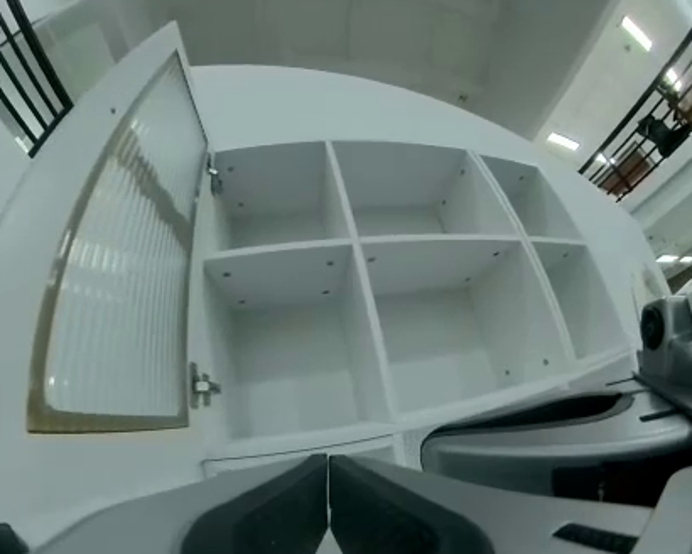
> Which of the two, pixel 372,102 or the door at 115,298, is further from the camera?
pixel 372,102
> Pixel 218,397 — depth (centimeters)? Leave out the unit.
36.1
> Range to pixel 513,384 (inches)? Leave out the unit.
21.1
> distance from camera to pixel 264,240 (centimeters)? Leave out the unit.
71.0
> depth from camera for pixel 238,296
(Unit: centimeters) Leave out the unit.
52.8
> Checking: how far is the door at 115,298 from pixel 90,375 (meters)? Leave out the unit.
0.075
